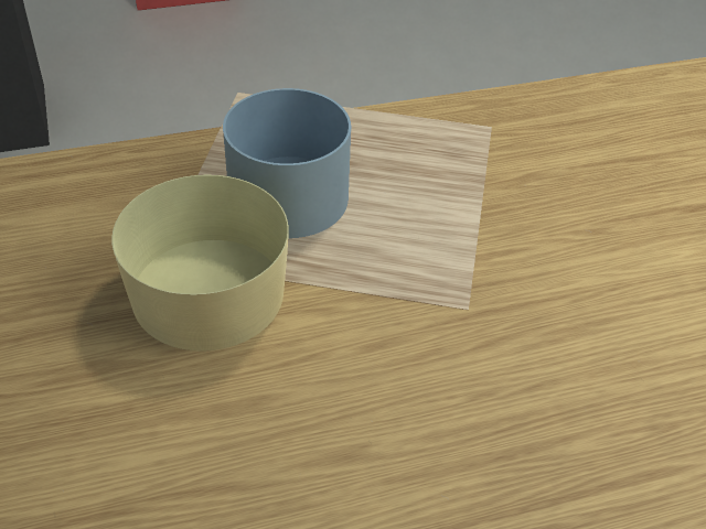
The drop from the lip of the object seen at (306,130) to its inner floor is 0.112 meters.
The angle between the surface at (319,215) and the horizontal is 90°.
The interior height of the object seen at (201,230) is 0.100 meters.
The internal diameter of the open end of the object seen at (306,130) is 0.154 meters.
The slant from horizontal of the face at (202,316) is 86°.
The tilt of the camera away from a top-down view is 45°.
